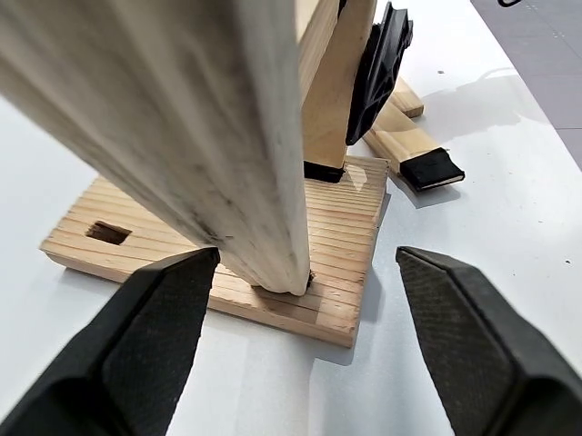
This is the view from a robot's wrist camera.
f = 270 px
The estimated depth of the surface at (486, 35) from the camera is 357 mm.
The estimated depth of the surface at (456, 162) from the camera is 241 mm.
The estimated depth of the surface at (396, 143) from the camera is 237 mm.
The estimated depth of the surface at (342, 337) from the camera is 151 mm.
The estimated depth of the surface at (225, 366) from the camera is 167 mm.
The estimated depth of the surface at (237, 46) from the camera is 34 mm.
